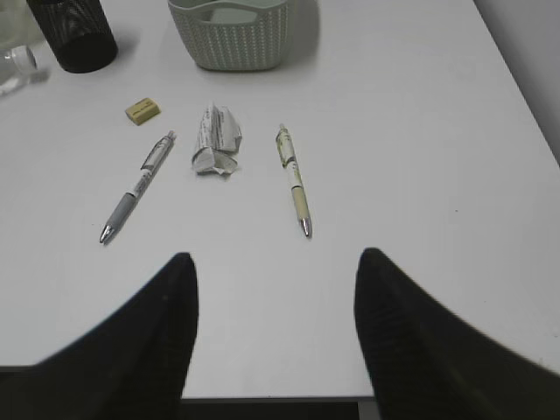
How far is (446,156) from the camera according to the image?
17.51 inches

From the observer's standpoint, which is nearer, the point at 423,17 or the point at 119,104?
the point at 119,104

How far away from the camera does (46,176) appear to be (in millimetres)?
450

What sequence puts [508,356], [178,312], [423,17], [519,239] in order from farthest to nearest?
[423,17] > [519,239] > [178,312] > [508,356]

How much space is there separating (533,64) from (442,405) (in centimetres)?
56.3

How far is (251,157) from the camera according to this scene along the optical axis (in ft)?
1.49

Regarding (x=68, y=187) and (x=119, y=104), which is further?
(x=119, y=104)

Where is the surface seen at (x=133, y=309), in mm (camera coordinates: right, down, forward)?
(-30, 24, 88)

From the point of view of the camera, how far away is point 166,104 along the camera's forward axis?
51.1 centimetres

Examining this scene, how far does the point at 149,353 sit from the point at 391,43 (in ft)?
1.83

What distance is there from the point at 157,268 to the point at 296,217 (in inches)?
5.26

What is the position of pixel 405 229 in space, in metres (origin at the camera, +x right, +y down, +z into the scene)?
(0.113, 0.033, 0.393)

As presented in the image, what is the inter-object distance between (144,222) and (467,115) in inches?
14.27

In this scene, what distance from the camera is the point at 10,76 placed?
547 millimetres

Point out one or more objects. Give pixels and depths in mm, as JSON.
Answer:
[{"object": "basket", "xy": [233, 35], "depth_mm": 486}, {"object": "waste paper", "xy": [215, 140], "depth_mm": 434}]

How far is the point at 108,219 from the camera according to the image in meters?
0.41

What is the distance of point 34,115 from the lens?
0.51m

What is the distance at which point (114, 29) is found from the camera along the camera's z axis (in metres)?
0.61
